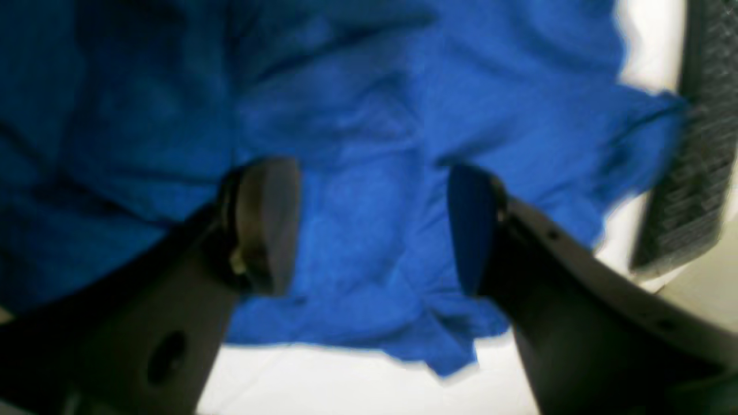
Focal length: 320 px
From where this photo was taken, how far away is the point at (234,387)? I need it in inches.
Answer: About 11.5 inches
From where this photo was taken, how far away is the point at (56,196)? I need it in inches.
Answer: About 7.1 inches
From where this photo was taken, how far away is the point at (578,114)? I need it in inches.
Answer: About 10.8 inches
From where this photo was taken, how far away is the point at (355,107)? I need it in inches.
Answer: About 8.3 inches
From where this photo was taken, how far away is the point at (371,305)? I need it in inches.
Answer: About 12.2 inches
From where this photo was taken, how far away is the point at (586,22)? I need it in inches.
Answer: About 9.1 inches
